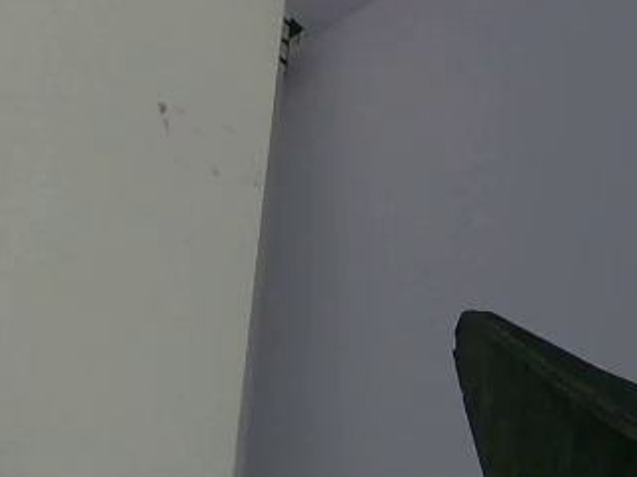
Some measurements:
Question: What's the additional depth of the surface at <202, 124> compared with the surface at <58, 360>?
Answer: 16.7 cm

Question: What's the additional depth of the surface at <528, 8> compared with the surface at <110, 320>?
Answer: 19.5 cm

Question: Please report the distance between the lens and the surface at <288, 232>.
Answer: 61.9 cm

